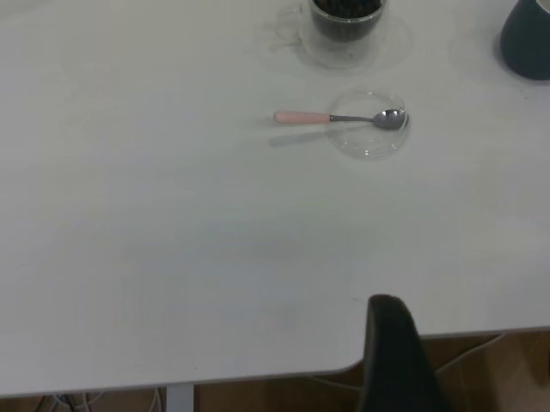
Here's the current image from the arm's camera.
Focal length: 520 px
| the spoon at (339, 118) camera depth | 0.565 meters |
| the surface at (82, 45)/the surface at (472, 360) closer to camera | the surface at (82, 45) |
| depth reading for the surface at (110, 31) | 0.622 meters |
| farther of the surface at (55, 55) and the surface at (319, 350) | the surface at (55, 55) |
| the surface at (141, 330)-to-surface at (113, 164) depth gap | 0.075 meters |
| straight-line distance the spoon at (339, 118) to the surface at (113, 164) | 0.242 meters |
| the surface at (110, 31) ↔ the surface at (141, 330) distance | 0.361 meters |
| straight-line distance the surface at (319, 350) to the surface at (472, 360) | 0.863 meters |
